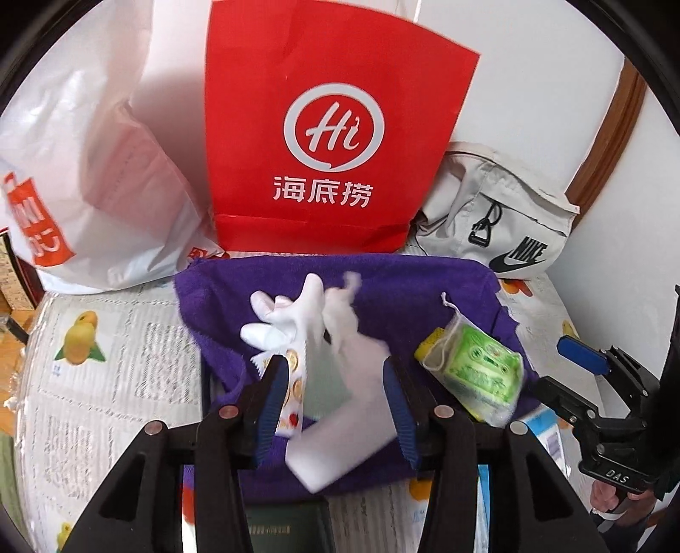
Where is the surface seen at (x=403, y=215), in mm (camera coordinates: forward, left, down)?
(277, -76, -89)

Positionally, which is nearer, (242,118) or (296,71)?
(296,71)

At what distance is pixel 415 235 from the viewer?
37.5 centimetres

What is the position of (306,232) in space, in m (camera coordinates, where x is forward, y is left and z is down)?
(0.279, 0.032, -0.069)

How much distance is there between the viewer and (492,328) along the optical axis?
11.04 inches

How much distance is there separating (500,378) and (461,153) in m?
0.251

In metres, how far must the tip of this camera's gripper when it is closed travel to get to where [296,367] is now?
0.050

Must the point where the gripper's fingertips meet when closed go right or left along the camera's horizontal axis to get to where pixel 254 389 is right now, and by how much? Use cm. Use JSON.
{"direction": "left", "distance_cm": 3.0}

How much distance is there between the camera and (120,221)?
6.00 inches

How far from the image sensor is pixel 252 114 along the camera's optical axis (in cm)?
16.9

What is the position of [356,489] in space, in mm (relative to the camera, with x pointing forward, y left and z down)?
(147, -15, 137)

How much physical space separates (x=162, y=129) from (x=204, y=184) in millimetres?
102

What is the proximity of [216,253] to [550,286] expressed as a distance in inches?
24.53

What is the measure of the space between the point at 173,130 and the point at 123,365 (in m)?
0.269

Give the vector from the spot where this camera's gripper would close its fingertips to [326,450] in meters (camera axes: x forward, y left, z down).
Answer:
(0.006, 0.005, 0.057)

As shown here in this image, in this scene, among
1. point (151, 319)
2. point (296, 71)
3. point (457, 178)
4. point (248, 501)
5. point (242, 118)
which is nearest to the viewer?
point (248, 501)

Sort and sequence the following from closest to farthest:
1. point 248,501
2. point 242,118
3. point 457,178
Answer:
point 248,501
point 242,118
point 457,178

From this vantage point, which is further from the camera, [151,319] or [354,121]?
[151,319]

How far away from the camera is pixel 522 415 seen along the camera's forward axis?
18.7cm

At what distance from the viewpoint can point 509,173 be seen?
24.7cm

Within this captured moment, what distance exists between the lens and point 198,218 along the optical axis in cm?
25.4

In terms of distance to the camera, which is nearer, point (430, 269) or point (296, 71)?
point (296, 71)

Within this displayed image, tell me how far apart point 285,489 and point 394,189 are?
27.4 centimetres

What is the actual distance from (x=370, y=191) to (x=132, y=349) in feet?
0.932

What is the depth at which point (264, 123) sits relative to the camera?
17.7 centimetres

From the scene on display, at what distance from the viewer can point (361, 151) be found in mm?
209

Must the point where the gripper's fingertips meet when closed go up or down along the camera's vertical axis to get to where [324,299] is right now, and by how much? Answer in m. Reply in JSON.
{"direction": "up", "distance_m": 0.032}
